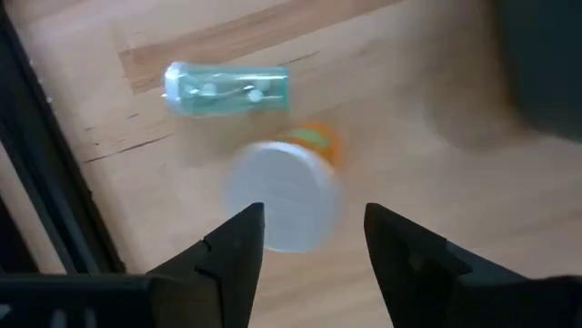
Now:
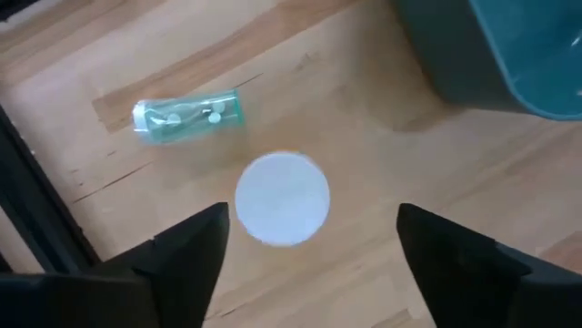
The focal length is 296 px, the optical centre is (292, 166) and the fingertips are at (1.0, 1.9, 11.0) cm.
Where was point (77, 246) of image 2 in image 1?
[84, 211]
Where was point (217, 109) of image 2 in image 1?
[260, 87]
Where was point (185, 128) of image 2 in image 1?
[220, 103]
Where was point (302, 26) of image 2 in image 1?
[373, 5]
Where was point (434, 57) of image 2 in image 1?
[526, 68]
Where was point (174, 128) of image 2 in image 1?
[209, 101]
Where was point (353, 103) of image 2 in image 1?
[414, 105]
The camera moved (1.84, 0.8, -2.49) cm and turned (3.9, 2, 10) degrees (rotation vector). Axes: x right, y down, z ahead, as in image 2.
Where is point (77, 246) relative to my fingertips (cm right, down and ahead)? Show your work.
Same point in image 1: (84, 211)
Lens distortion: small
With the camera's turn undone = (84, 211) rotated by (-3.9, -2, -10) degrees = (78, 271)
Shift in y = 271 - 246 = 25 px
Pixels from centre = 271 - 166 = 105 px
Depth = (focal length * move down - pixels from centre * move ahead) / shift = (296 * 0.8 - 105 * (-2.49)) / 25 = (236.8 - (-261.45)) / 25 = 498.25 / 25 = 19.9 cm
Right of the camera ≈ -14.7 cm
Down from the camera ≈ 5.5 cm
Offset = (right, down, depth) - fingertips = (-14.7, 5.5, 19.9) - (1.0, 1.9, 11.0) = (-15.7, 3.6, 8.9) cm
Would the fingertips close on that exact spot? no
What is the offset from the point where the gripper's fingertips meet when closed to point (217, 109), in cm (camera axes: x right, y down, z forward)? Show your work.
Same point in image 1: (260, 87)
Lens distortion: small
With the camera's turn undone = (260, 87) rotated by (-3.9, -2, -10) degrees = (239, 115)
Shift in x = 239 - 217 = 22 px
Pixels from centre = 239 - 292 = -53 px
Depth = (focal length * move right - pixels from centre * move ahead) / shift = (296 * 1.84 - (-53) * (-2.49)) / 22 = (544.64 - 131.97) / 22 = 412.67 / 22 = 18.8 cm
Right of the camera = (x - centre x) * depth / focal length = (217 - 292) * 18.8 / 296 = -4.8 cm
Down from the camera = (y - centre y) * depth / focal length = (109 - 166) * 18.8 / 296 = -3.6 cm
Offset = (right, down, depth) - fingertips = (-4.8, -3.6, 18.8) - (1.0, 1.9, 11.0) = (-5.8, -5.5, 7.8) cm
Would the fingertips close on that exact spot? no
